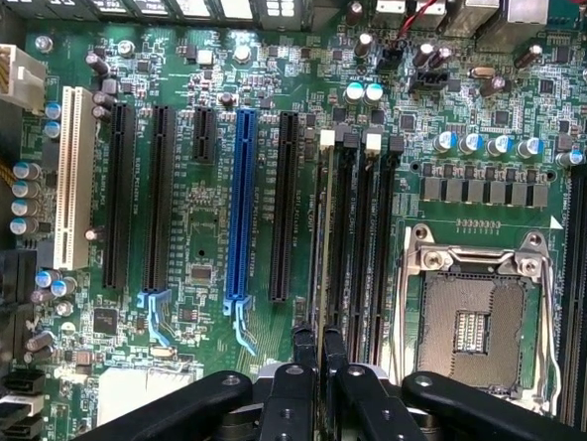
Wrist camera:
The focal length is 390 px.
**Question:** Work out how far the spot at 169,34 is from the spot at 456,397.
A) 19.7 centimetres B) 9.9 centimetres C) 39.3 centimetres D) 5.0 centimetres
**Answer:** A)

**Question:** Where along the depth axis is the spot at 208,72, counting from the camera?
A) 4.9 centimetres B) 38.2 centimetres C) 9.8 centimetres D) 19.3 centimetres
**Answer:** D)

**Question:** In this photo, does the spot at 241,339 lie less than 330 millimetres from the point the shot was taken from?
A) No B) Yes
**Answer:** B)

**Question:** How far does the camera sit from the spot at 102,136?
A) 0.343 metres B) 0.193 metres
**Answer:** B)

